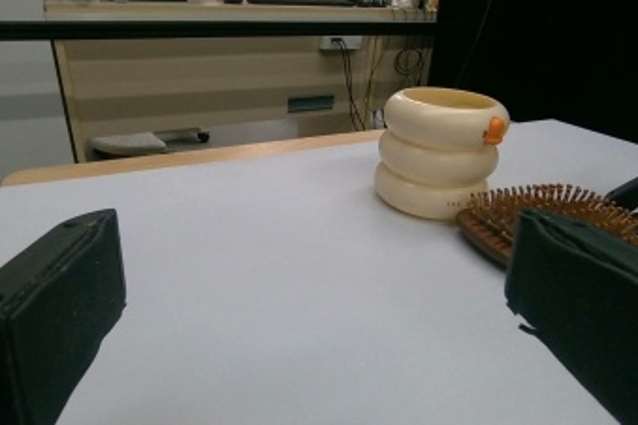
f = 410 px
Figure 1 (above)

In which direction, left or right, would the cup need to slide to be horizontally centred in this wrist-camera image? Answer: left
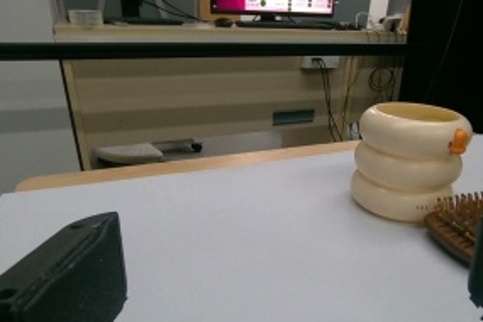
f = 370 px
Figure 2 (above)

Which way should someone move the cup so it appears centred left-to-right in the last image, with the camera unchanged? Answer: left
